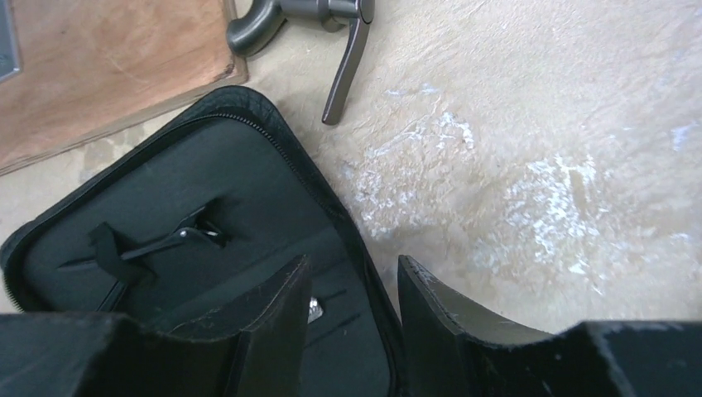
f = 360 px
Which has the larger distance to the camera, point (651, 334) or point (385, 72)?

point (385, 72)

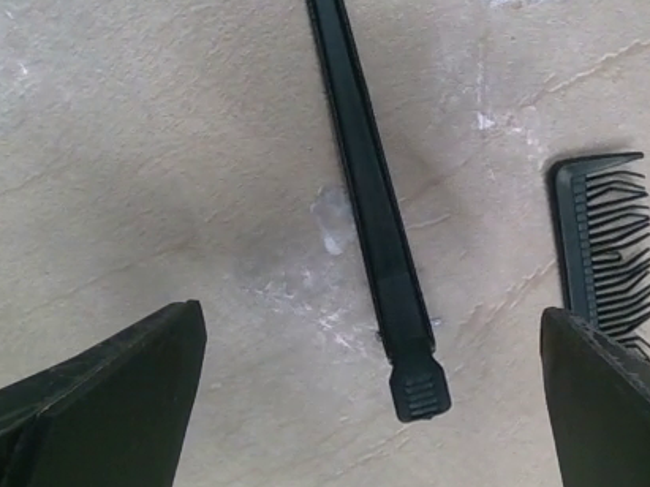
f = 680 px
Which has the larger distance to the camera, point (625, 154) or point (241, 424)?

point (241, 424)

